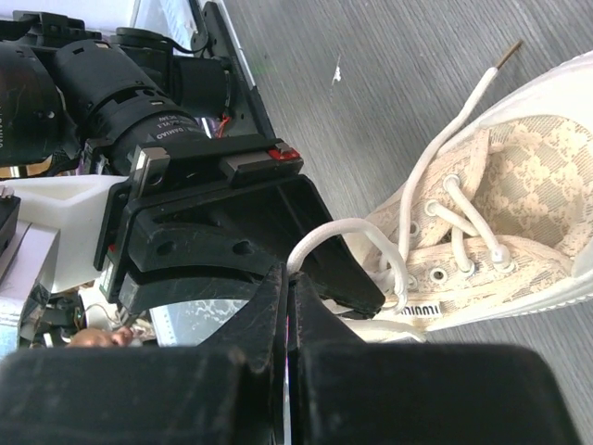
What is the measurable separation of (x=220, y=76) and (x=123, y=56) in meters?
0.208

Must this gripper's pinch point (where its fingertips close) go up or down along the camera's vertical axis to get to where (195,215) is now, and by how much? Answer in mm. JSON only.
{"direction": "up", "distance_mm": 23}

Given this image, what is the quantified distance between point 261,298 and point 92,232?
0.088 meters

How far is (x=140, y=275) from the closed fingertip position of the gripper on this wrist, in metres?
0.063

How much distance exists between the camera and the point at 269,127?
401mm

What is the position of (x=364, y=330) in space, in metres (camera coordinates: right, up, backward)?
(0.038, -0.060, -0.223)

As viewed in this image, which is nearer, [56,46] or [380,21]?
[56,46]

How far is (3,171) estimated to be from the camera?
0.187 metres

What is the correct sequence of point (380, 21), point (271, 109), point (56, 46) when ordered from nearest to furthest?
1. point (56, 46)
2. point (380, 21)
3. point (271, 109)

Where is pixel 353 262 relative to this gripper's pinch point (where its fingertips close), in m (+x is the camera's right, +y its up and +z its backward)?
(0.032, -0.001, -0.056)

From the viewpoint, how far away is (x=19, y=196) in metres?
0.133

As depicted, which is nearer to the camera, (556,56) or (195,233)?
(195,233)

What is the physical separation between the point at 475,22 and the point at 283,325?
0.719ft

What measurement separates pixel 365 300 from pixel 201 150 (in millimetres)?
104

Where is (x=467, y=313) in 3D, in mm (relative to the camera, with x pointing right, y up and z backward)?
(87, -47, -203)

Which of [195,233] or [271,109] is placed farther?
[271,109]

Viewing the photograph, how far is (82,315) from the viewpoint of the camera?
0.949m

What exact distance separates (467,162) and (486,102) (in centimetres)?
6.1

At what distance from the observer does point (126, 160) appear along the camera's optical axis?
184 millimetres

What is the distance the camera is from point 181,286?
0.577ft

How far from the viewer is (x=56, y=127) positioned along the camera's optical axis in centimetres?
18.7

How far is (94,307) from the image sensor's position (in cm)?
95.4

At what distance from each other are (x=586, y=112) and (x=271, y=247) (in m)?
0.133

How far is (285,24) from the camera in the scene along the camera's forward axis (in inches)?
14.27

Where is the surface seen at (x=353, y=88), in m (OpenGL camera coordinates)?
(0.044, 0.102, -0.307)

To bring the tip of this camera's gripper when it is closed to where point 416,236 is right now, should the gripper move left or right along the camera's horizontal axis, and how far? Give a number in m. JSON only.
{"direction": "right", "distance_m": 0.065}

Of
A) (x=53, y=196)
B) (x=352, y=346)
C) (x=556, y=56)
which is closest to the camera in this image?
(x=352, y=346)
